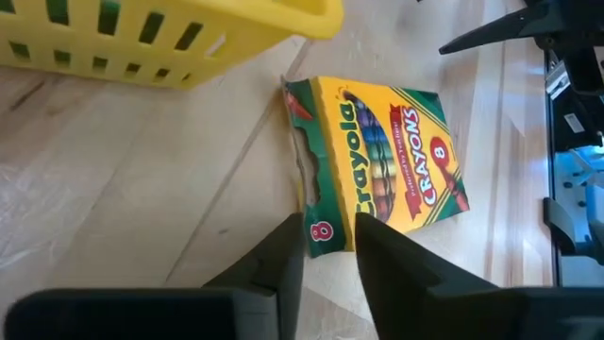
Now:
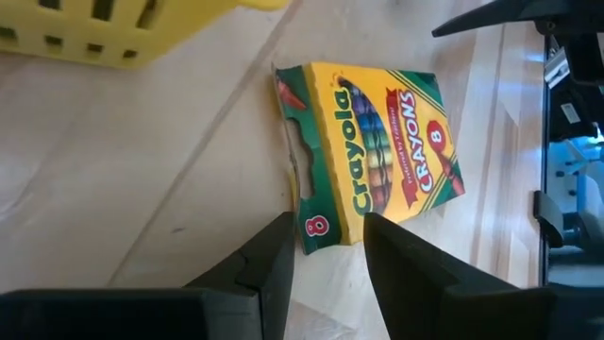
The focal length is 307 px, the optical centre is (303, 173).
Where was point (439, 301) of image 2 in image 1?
on the gripper
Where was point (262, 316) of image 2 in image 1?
on the gripper
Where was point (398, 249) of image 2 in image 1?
on the gripper
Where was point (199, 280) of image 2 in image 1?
on the gripper
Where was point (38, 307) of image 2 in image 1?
on the gripper
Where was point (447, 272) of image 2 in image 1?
on the gripper
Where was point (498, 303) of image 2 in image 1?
on the gripper
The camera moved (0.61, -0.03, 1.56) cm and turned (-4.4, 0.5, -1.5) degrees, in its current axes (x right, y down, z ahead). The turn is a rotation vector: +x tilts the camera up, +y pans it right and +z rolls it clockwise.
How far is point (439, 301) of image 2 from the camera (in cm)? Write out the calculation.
In image 1: it moves with the camera, so can't triangulate
Depth ~ 5.9 cm
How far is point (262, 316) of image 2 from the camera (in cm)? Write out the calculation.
In image 1: it moves with the camera, so can't triangulate
Depth ~ 5.9 cm
